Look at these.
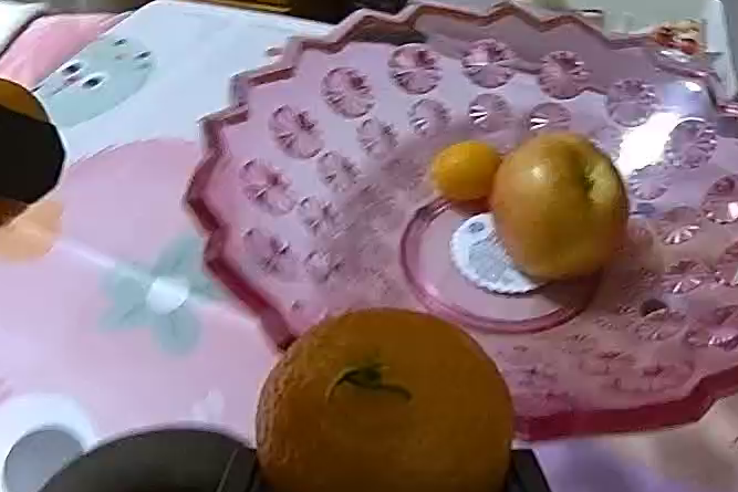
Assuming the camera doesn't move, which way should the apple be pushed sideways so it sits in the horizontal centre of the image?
left
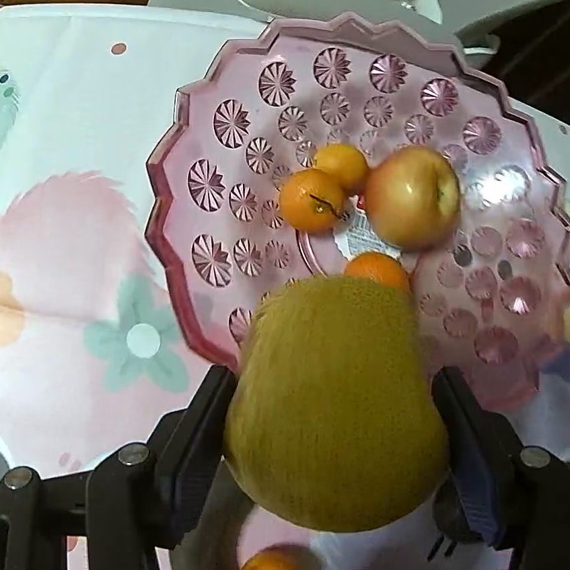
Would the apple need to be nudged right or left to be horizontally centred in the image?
left
